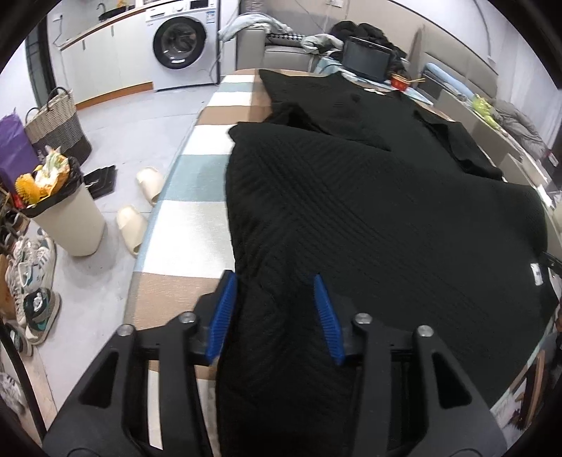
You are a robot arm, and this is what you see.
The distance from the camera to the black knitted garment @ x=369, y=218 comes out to 15.3 cm.
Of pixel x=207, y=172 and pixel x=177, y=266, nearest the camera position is pixel x=177, y=266.
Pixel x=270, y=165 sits 15.1 cm from the camera.
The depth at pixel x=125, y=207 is 73.0 cm.
